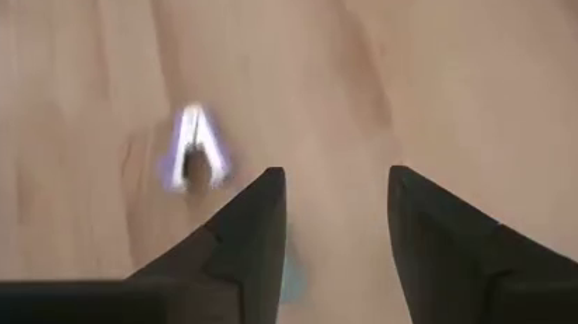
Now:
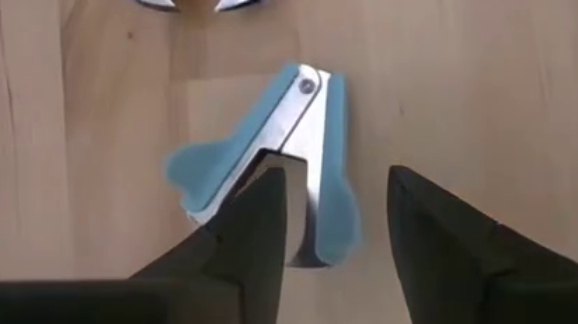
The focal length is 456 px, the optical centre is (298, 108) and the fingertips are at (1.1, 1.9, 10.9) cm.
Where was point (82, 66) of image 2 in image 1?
[140, 235]
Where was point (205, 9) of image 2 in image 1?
[203, 188]
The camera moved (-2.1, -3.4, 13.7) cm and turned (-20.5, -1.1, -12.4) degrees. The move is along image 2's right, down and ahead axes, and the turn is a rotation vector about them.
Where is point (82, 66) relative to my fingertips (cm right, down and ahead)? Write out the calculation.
Match in image 1: (140, 235)
Lens distortion: small
Without the rotation = (140, 235) rotated by (20.5, 1.1, 12.4) degrees = (147, 35)
Parallax in x = 147 - 82 = 65 px
Pixels from centre = 147 - 298 = -151 px
Depth = (focal length × move right - pixels from centre × move ahead) / parallax = (456 × (-2.1) - (-151) × 13.7) / 65 = (-957.6 - (-2068.7)) / 65 = 1111.1 / 65 = 17.1 cm
Right of the camera = (x - centre x) × depth / focal length = (82 - 298) × 17.1 / 456 = -8.1 cm
Down from the camera = (y - centre y) × depth / focal length = (66 - 108) × 17.1 / 456 = -1.6 cm
Offset = (right, down, depth) - fingertips = (-8.1, -1.6, 17.1) - (1.1, 1.9, 10.9) = (-9.2, -3.5, 6.2) cm
Between the fingers? no
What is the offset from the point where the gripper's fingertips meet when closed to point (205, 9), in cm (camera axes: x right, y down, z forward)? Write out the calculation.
Match in image 1: (203, 188)
Lens distortion: small, but the parallax is too slight for a reliable depth
Depth by eye ≈ 15.1 cm
Right of the camera = (x - centre x) × depth / focal length = (205 - 298) × 15.1 / 456 = -3.1 cm
Down from the camera = (y - centre y) × depth / focal length = (9 - 108) × 15.1 / 456 = -3.3 cm
Offset = (right, down, depth) - fingertips = (-3.1, -3.3, 15.1) - (1.1, 1.9, 10.9) = (-4.2, -5.2, 4.2) cm
Between the fingers? no
